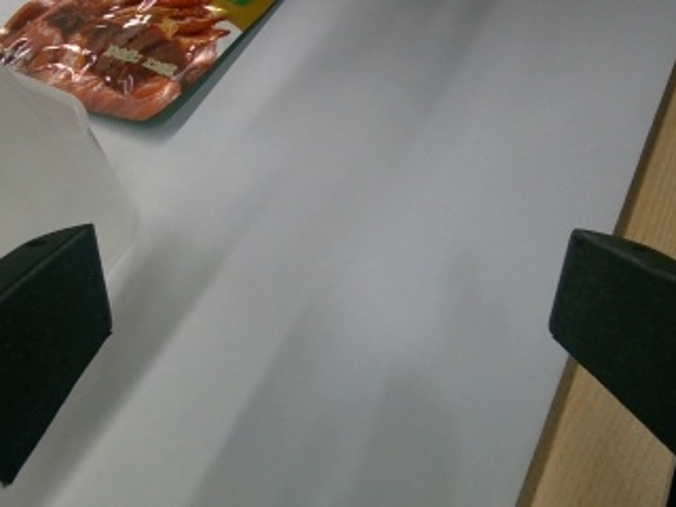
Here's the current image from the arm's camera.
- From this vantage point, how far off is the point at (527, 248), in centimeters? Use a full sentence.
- Seen from the camera, the point at (527, 248) lies at a depth of 15.3 cm.
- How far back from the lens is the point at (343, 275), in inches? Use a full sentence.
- In this image, the depth of the point at (343, 275) is roughly 6.1 in.
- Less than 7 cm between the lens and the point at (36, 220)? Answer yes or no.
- No.
